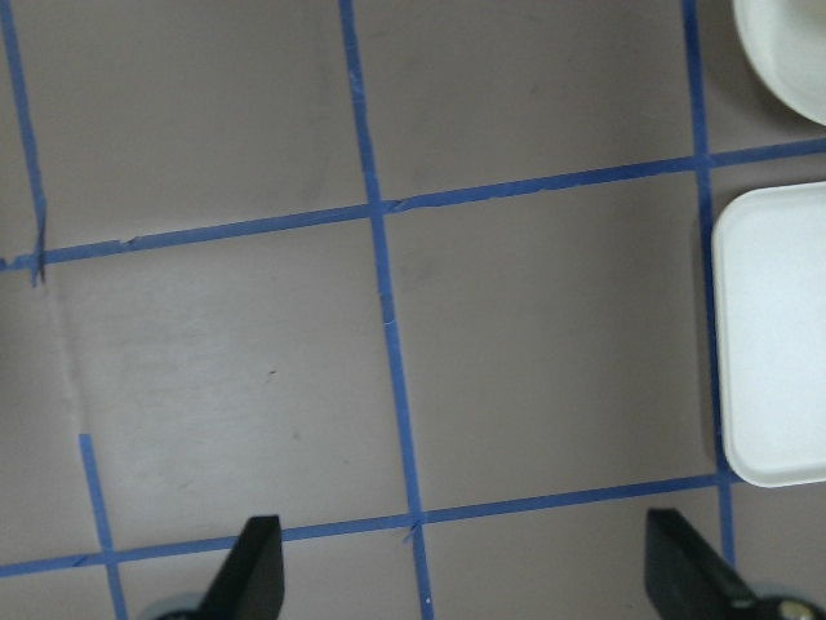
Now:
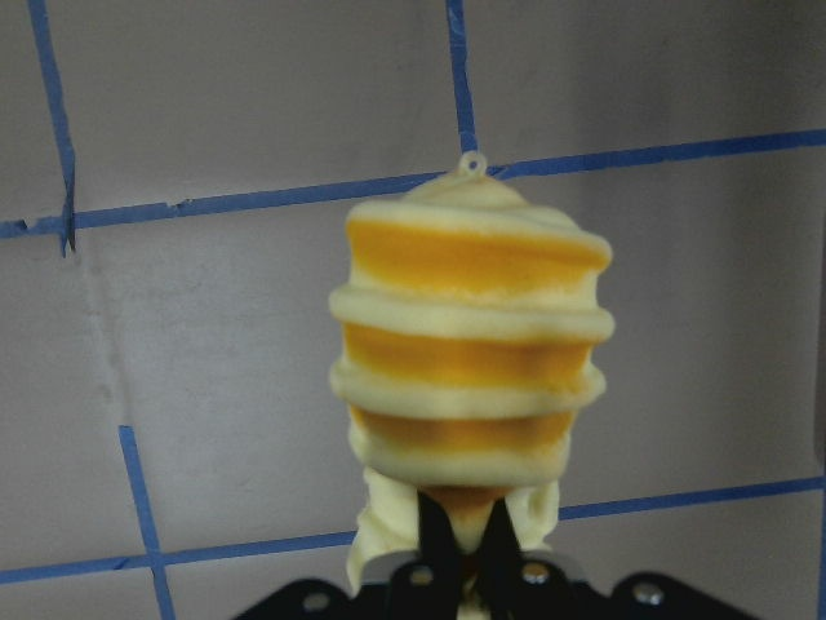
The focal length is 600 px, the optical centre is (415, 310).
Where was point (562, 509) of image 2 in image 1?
[475, 509]
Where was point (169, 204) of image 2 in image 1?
[122, 241]
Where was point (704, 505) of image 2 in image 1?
[608, 505]
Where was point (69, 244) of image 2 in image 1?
[39, 277]
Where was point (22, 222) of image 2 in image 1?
[3, 260]
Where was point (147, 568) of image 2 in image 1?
[102, 566]
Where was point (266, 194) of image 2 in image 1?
[202, 229]
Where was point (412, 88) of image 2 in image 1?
[321, 138]
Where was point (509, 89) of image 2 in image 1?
[402, 136]
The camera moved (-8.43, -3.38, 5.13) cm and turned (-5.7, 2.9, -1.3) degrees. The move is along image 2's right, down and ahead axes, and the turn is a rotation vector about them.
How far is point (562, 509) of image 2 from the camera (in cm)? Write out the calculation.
Same point in image 1: (475, 509)
Lens distortion: small
Corrected for the turn = (475, 509) rotated by (5.7, -2.9, 1.3) degrees = (439, 445)
Shift in x = 439 − 562 = -123 px
Pixels from centre = 439 − 415 = 24 px
Depth = (focal length × move right − pixels from centre × move ahead) / shift = (600 × (-8.43) − 24 × 5.13) / (-123) = (-5058 − 123.12) / (-123) = -5181.12 / (-123) = 42.1 cm
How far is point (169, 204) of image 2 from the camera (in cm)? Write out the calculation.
Same point in image 1: (122, 241)
Lens distortion: small
Corrected for the turn = (122, 241) rotated by (5.7, -2.9, 1.3) degrees = (80, 170)
Shift in x = 80 − 169 = -89 px
Pixels from centre = 80 − 415 = -335 px
Depth = (focal length × move right − pixels from centre × move ahead) / shift = (600 × (-8.43) − (-335) × 5.13) / (-89) = (-5058 − (-1718.55)) / (-89) = -3339.45 / (-89) = 37.5 cm
